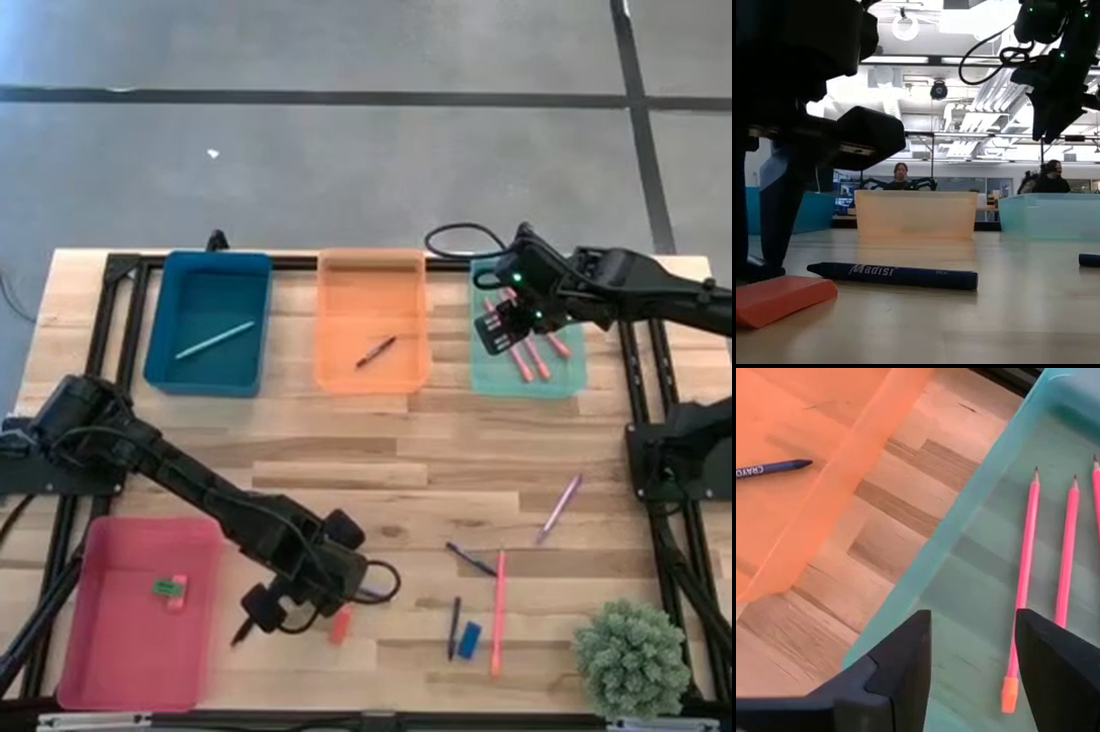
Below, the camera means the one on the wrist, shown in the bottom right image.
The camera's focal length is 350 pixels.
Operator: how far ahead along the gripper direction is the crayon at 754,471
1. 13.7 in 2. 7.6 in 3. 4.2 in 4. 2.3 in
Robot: 2. 7.6 in
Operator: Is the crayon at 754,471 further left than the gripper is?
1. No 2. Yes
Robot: 2. Yes
